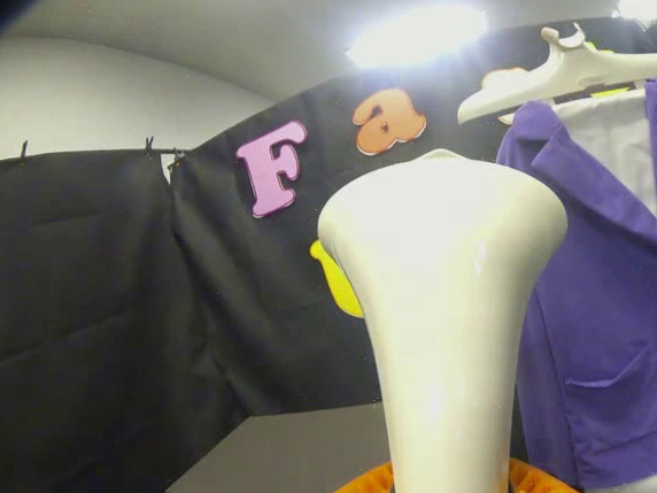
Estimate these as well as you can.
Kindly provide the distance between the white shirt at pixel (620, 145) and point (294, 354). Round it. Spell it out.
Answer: forty-three inches
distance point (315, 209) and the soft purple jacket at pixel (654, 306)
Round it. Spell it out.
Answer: thirty-nine inches
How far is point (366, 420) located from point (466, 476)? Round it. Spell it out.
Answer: twenty inches
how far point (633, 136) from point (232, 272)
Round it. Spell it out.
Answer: forty-six inches
